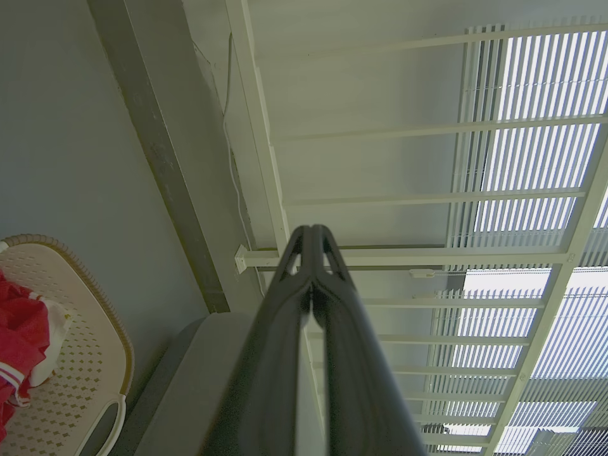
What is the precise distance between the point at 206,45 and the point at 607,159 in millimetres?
1033

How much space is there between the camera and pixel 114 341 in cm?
43.5

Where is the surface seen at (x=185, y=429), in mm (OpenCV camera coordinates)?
(-197, 337, 513)

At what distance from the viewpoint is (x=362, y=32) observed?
79.2 centimetres

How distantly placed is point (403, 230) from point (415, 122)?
335mm

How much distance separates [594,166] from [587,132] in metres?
0.083

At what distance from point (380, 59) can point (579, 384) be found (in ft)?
5.039

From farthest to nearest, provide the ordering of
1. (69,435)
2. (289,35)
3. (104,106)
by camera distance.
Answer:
(289,35) > (104,106) > (69,435)

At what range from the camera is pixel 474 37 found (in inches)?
28.10

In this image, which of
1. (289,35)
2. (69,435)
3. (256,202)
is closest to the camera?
(69,435)

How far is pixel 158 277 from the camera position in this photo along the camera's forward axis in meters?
0.727

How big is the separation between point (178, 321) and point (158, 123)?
0.495 m

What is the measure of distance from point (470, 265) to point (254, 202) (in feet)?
2.444

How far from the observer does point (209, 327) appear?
2.302 feet

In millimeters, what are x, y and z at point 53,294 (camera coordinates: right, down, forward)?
(-322, 86, 384)

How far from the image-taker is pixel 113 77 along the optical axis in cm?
59.1

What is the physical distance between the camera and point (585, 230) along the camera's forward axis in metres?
0.793

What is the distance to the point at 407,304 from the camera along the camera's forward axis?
1061 mm

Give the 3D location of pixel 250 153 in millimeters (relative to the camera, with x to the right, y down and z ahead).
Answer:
(-177, -247, 1008)

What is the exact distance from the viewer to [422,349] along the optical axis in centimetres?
121.0

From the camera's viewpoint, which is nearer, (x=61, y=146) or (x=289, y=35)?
(x=61, y=146)

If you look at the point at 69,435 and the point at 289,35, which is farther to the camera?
the point at 289,35

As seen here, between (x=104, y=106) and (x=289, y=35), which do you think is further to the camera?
(x=289, y=35)
